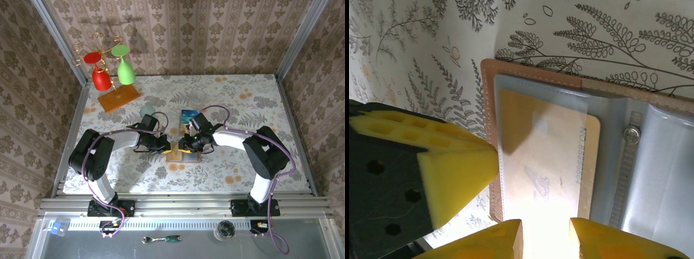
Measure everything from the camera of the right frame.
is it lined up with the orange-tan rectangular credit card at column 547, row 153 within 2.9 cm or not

yes

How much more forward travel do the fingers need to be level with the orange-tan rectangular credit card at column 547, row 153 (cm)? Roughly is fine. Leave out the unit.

3

